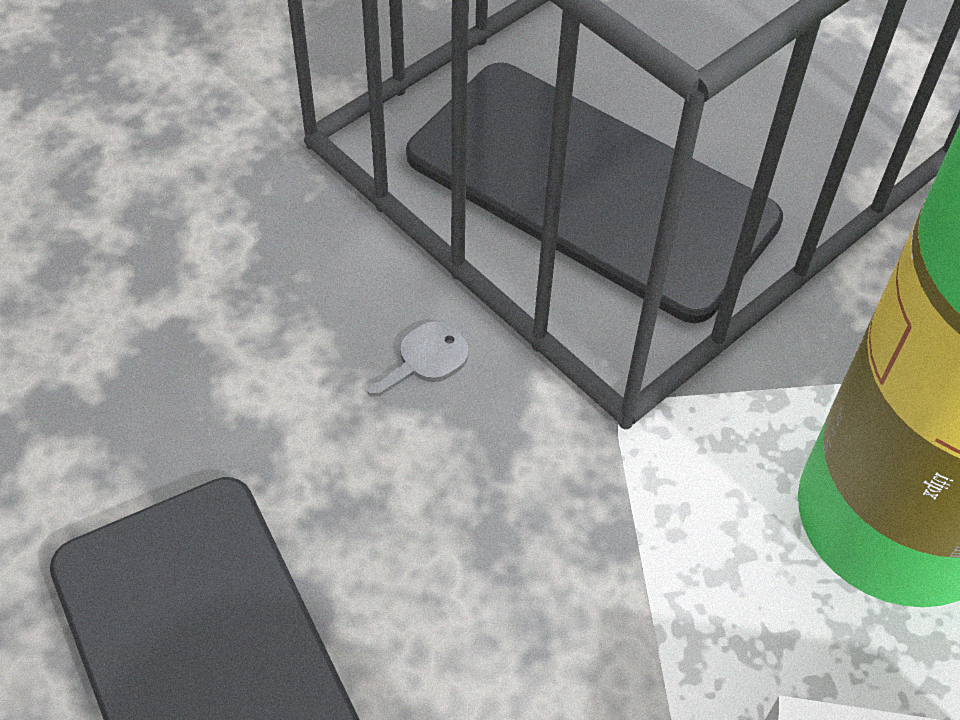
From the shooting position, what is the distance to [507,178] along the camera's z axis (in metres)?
0.557

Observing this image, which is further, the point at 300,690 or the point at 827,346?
the point at 827,346

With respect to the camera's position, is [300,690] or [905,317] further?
[300,690]

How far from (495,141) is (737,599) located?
0.739 feet

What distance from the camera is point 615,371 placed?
51.3 cm

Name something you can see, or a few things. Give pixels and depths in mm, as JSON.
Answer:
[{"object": "key", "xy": [427, 356], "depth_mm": 511}]

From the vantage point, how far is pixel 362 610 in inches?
17.92

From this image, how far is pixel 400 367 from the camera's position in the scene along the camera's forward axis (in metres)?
0.509

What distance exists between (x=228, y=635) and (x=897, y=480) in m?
0.223

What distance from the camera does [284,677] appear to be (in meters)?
0.433

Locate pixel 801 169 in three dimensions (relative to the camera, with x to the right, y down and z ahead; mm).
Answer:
(141, -83, 575)

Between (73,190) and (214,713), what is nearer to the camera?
(214,713)

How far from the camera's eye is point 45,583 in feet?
1.504

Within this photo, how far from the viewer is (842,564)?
18.08 inches

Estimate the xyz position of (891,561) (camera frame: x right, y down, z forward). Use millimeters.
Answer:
(138, 67, 439)

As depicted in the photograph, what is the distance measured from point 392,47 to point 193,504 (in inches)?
8.82

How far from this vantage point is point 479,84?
58.8cm

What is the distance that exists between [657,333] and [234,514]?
0.592 ft
